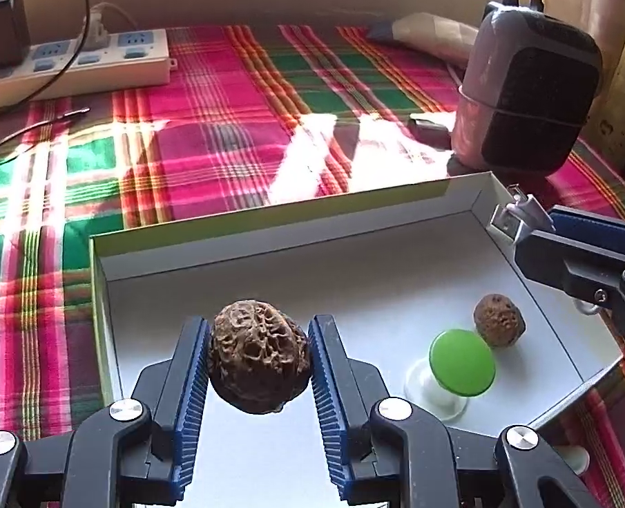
At which pixel can you see the tray, and how far away, in centimetres? 328,233, 24 centimeters
the depth at the spot at 82,184? Roughly is fine. Tell me briefly. It's 24 centimeters away.
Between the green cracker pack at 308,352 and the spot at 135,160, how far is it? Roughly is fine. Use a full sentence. The camera can't see the green cracker pack from here.
How far does the spot at 76,99 lie from the point of view of this shot? Roughly is fine. Tell me briefly. Roughly 30 centimeters.
Locate a walnut with one point. 257,355
